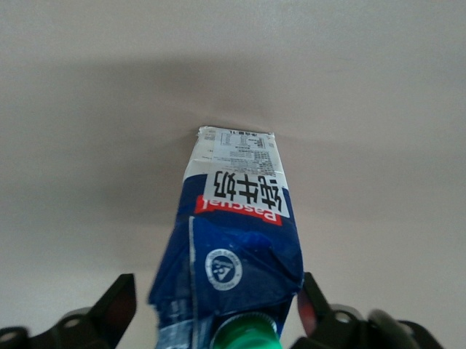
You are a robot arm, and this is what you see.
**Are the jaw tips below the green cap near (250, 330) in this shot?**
No.

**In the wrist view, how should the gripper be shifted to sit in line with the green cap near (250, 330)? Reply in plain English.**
You'd go 1.7 centimetres right and 0.1 centimetres down.

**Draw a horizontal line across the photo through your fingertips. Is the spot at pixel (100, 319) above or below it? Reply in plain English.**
In the photo, the spot at pixel (100, 319) is below the fingertips.

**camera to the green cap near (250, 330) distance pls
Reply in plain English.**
Close to 11.9 centimetres.

